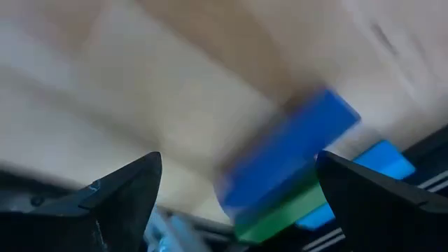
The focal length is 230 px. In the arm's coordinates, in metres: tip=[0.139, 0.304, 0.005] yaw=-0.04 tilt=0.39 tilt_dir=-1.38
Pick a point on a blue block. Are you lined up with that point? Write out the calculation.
Blue block: at (287, 157)
Going straight down, the gripper lands at: (240, 143)
Offset right in the picture: about 0.023 m
Offset up in the picture: about -0.004 m
Picture right, in the arm's axes = (cos(yaw), sin(yaw)) = (cos(-0.04), sin(-0.04)) = (0.999, -0.040)
Picture up, in the arm's axes = (-sin(yaw), cos(yaw)) = (0.040, 0.999)
Move = offset right * picture right + offset up * picture up = 0.023 * (0.999, -0.040) + (-0.004) * (0.040, 0.999) = (0.023, -0.005) m
Target = tip + move = (0.139, 0.304) + (0.023, -0.005) = (0.162, 0.299) m
Distance to move = sqrt(0.023^2 + (-0.005)^2) = 0.024 m
Lined up (within 0.02 m)? 0.024 >= 0.02, so no
